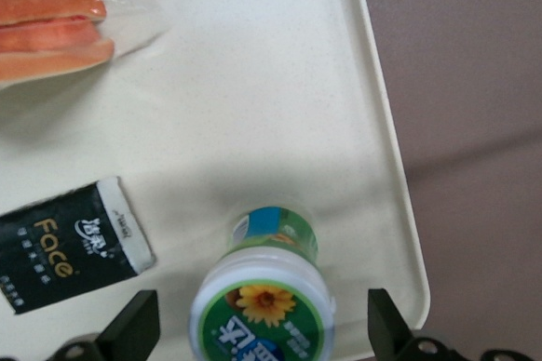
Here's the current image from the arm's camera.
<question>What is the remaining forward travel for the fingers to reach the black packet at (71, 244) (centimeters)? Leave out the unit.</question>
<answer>2.8</answer>
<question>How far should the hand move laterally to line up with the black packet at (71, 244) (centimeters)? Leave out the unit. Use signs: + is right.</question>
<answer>-10.2</answer>
